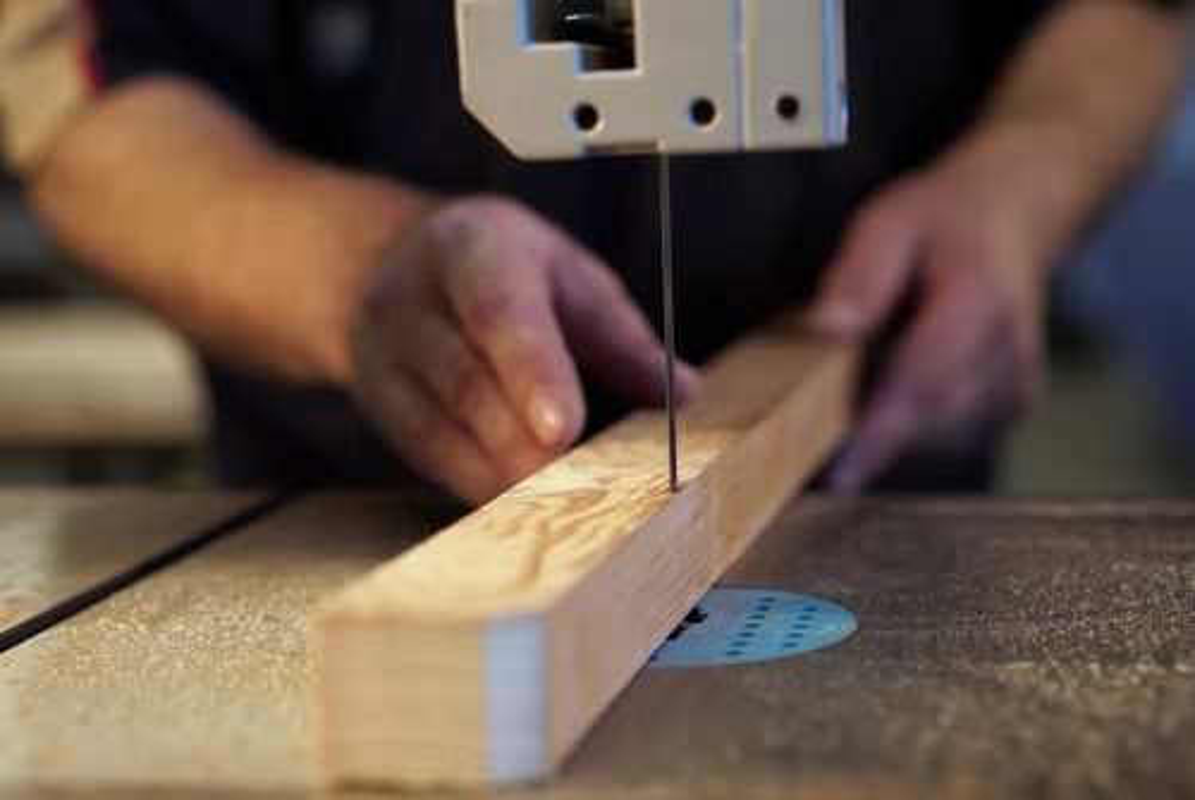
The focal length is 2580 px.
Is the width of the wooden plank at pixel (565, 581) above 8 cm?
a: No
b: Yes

a: No

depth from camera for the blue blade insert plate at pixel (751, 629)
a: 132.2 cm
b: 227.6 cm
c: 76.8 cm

c: 76.8 cm

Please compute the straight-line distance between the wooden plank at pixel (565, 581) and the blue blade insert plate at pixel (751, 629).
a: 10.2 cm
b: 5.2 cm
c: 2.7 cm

a: 10.2 cm

